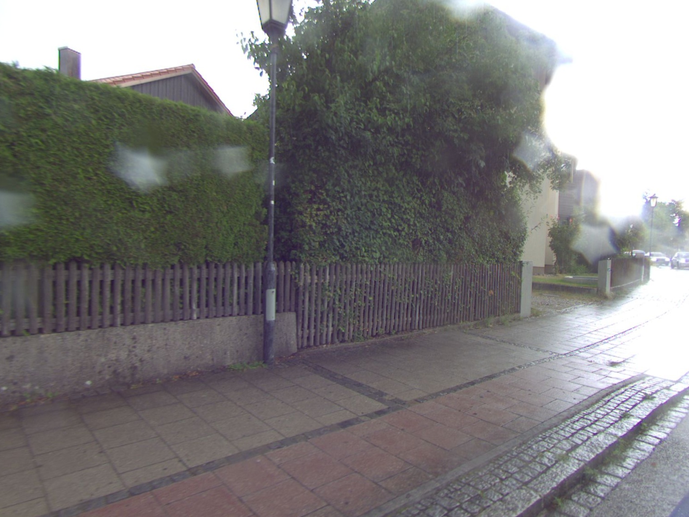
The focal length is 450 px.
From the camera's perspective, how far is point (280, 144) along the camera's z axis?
5.56 meters

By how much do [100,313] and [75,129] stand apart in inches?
61.2

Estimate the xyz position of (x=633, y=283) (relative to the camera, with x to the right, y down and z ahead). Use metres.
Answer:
(10.72, 0.88, 16.78)

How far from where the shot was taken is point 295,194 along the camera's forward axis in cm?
571

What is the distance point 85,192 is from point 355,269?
10.7ft

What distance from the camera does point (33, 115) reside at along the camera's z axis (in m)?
3.66

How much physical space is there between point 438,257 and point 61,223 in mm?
5242

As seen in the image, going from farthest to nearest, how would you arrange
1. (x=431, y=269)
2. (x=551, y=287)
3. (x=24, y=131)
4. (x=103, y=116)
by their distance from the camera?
(x=551, y=287) → (x=431, y=269) → (x=103, y=116) → (x=24, y=131)

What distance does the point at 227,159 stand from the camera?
4669 mm

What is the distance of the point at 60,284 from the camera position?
12.8ft

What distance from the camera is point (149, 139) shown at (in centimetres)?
417

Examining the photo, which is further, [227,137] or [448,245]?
[448,245]

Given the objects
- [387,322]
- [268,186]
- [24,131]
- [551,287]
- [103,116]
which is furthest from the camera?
[551,287]

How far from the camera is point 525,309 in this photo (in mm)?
9384

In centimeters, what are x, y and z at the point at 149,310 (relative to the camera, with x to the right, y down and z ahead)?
(-187, 48, 437)

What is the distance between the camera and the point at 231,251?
4.90m

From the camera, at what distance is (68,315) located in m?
3.95

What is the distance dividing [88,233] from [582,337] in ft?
23.7

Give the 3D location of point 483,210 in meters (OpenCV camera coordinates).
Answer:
(2.51, -0.84, 8.18)

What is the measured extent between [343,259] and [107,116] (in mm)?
3064

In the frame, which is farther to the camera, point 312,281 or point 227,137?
point 312,281

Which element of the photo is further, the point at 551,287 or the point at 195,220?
the point at 551,287

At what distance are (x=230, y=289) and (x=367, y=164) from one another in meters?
2.54
